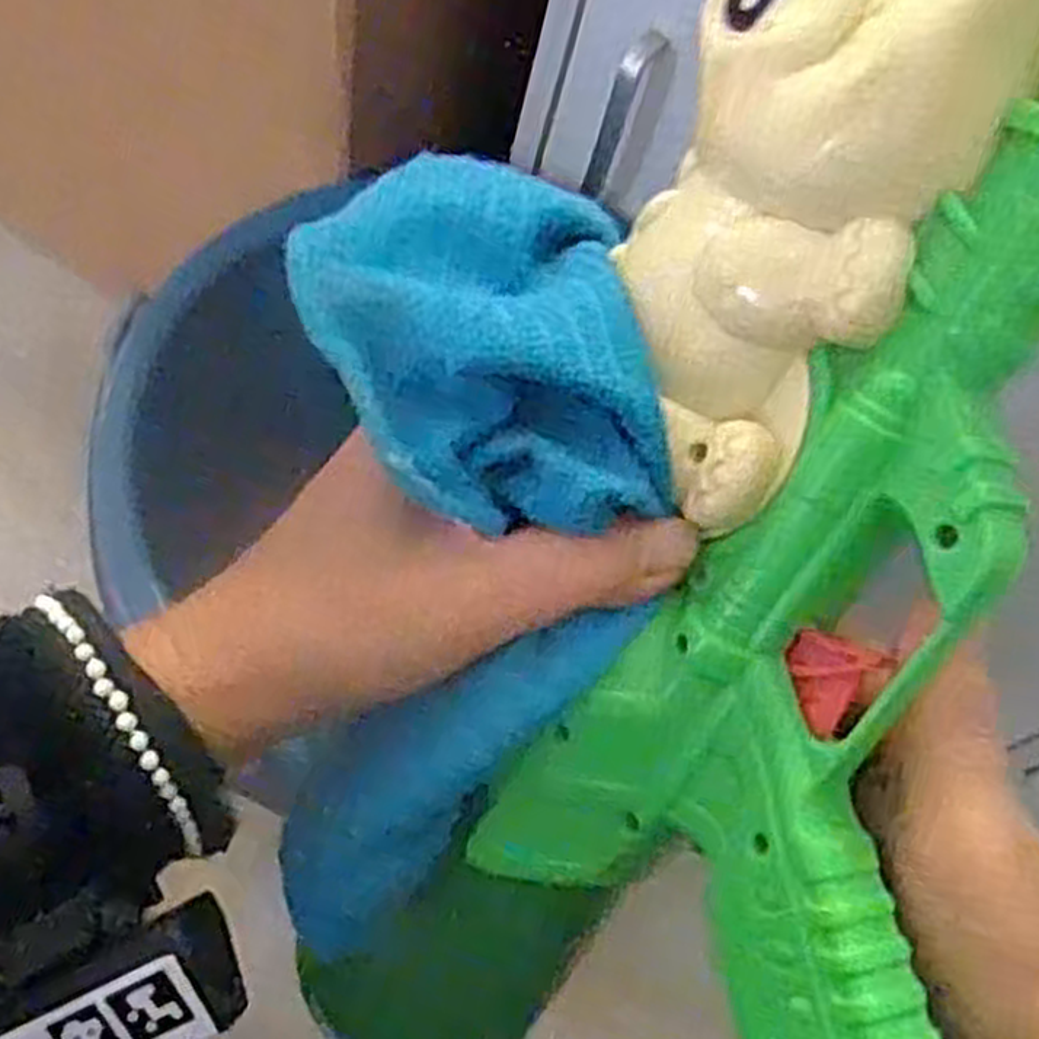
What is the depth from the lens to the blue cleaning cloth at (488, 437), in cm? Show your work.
Edge pixels: (423, 152), (418, 893)
Actual span parallel to the image plane ≈ 17.0 cm
Apparent span = sqrt((423 - 418)^2 + (893 - 152)^2) = 741 px
Focal length ≈ 1140 px
Distance = focal length * actual span / apparent span = 1140 * 17.0 / 741 = 26.2 cm
